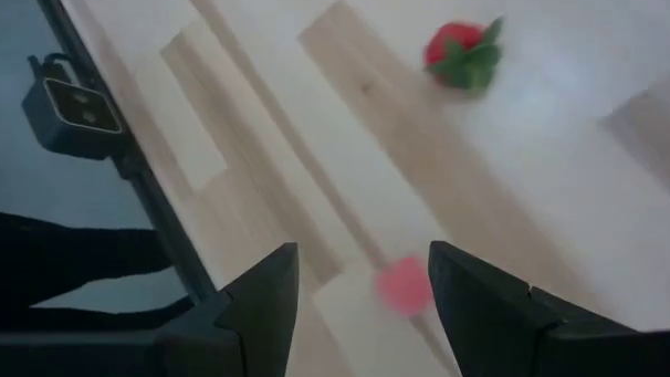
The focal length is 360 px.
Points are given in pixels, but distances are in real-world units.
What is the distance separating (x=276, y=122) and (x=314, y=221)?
0.231 feet

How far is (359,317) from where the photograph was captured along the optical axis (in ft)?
0.690

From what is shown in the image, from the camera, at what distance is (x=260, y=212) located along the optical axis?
0.773ft

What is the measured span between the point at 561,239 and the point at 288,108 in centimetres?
17.2

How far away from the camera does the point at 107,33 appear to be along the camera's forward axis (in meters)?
0.293

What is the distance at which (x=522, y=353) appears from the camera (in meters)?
0.062

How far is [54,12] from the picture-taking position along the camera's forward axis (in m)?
0.313

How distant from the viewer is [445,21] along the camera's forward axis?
0.207 m

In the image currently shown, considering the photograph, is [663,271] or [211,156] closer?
[663,271]

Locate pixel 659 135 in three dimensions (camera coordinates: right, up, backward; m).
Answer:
(0.155, 0.025, -0.172)

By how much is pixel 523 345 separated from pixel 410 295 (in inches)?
5.60

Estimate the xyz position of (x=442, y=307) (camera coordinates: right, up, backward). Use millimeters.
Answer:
(28, -32, -94)

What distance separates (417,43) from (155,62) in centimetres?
19.7

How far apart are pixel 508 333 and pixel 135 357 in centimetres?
6.1

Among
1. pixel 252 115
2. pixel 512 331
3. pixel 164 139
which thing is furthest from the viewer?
pixel 164 139

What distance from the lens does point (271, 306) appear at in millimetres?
73

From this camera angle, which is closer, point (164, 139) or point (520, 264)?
point (520, 264)

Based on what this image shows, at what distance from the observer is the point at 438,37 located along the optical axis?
18.1cm

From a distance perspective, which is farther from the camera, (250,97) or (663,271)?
(250,97)

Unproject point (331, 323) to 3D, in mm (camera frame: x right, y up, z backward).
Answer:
(-2, -81, -215)

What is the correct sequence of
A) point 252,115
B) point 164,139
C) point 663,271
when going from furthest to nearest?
point 164,139 > point 252,115 > point 663,271

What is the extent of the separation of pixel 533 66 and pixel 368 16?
0.099m

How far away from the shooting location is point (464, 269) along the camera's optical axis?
0.083 meters
